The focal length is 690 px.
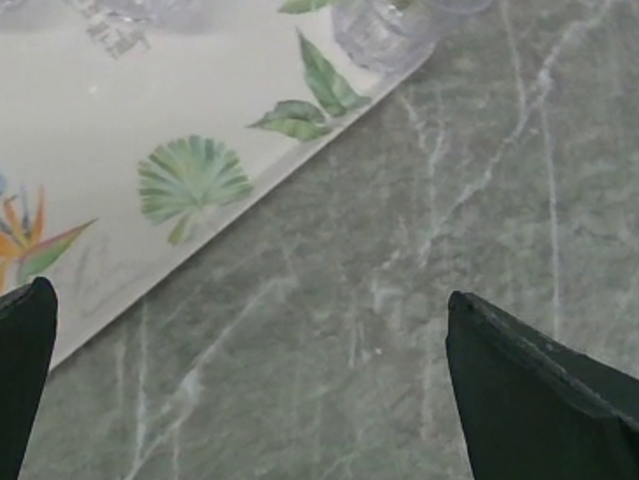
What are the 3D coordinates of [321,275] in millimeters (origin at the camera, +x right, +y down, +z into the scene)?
(1, 22, 431)

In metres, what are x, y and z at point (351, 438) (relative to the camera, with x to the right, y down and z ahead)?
(0.018, 0.117, 0.407)

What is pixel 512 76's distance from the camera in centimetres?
55.3

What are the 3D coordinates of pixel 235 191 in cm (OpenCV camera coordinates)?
(-5.2, -2.9, 41.7)

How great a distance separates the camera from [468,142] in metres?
0.513

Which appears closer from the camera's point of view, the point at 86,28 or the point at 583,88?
the point at 86,28

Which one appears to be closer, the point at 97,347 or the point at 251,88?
the point at 97,347

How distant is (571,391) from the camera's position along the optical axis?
0.091m

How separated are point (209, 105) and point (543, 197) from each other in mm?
264

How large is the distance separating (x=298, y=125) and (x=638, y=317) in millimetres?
297

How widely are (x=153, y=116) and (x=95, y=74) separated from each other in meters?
0.042

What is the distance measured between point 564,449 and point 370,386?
13.25 inches

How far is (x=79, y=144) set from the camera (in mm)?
384

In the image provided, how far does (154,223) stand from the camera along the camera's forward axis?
1.280 feet

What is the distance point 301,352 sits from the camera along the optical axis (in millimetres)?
410

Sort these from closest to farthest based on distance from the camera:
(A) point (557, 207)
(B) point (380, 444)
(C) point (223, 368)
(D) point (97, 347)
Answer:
(D) point (97, 347) → (C) point (223, 368) → (B) point (380, 444) → (A) point (557, 207)

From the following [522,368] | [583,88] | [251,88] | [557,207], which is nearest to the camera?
[522,368]

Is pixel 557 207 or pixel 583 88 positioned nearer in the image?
pixel 557 207

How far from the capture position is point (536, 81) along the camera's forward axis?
56.2 cm

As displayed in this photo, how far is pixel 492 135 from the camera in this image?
1.722ft

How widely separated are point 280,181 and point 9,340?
323 millimetres

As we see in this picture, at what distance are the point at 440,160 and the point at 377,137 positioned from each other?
5.1 cm

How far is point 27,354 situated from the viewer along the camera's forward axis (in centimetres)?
13.2
